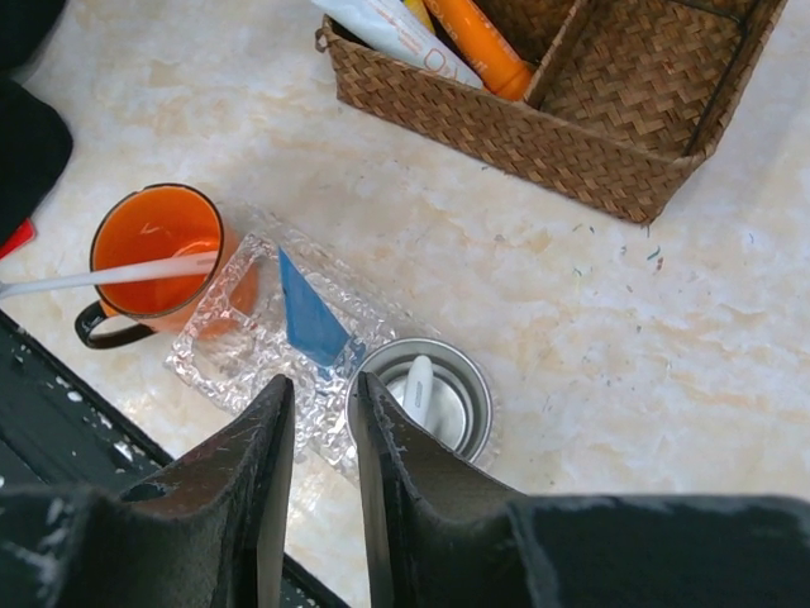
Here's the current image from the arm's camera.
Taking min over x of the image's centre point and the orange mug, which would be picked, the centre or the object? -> The object.
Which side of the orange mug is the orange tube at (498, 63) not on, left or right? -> Left.
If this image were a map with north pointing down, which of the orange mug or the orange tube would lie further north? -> The orange mug.
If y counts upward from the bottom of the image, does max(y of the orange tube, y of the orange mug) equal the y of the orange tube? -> Yes.
